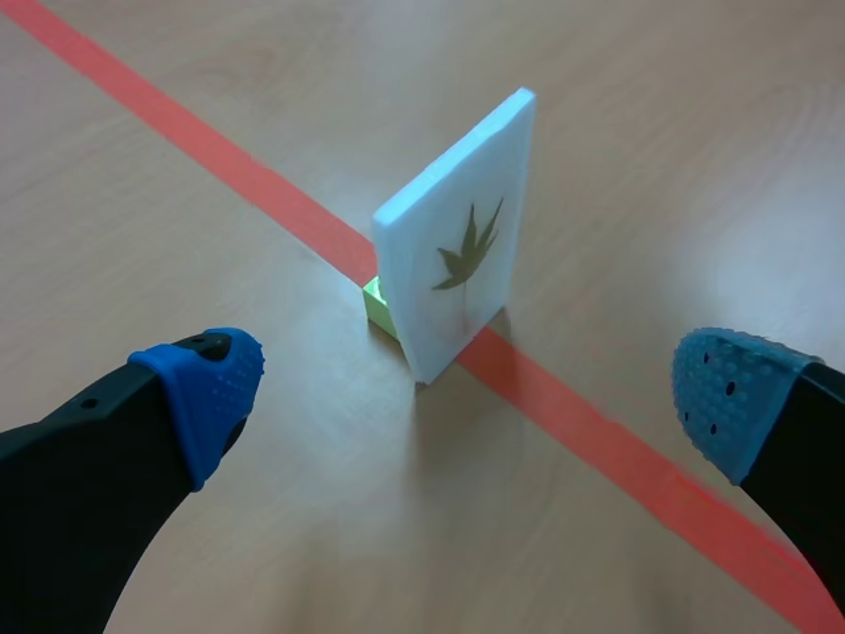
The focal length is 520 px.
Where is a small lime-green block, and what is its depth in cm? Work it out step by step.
Pixel: (374, 311)
Edge pixels: (367, 282), (384, 331)
Apparent size = √((384 - 367)² + (331 - 282)²) = 52 px
Real size ≈ 1.9 cm
Depth = focal length × real size / apparent size = 520 × 1.9 / 52 = 19.0 cm
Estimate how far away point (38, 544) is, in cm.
6.2
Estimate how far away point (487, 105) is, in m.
0.25
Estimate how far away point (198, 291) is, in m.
0.20
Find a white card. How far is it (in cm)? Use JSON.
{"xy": [444, 276], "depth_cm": 14.5}
